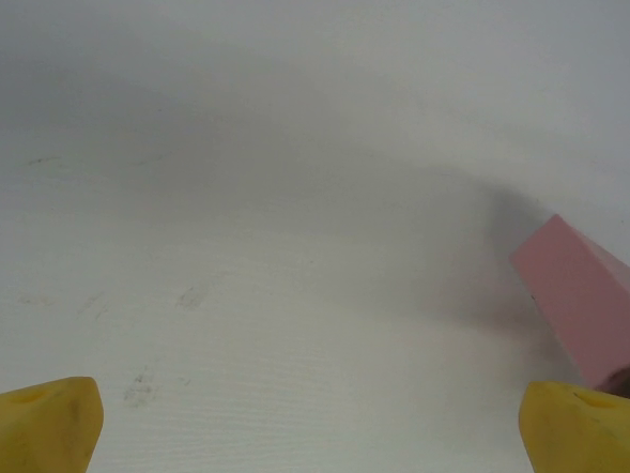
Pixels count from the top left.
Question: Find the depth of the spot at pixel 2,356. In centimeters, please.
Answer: 18.2 cm.

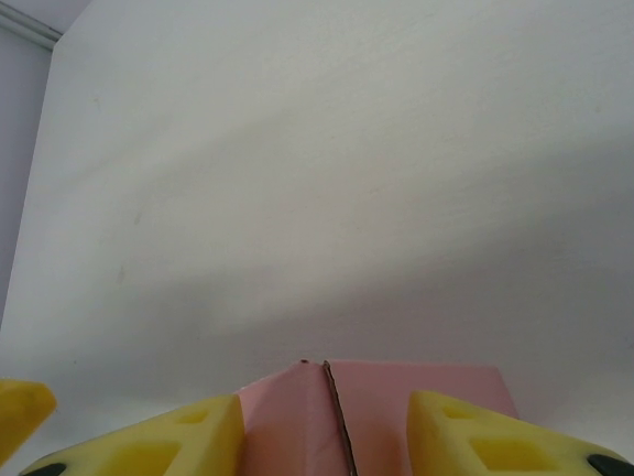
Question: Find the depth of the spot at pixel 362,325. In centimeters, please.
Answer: 20.3 cm.

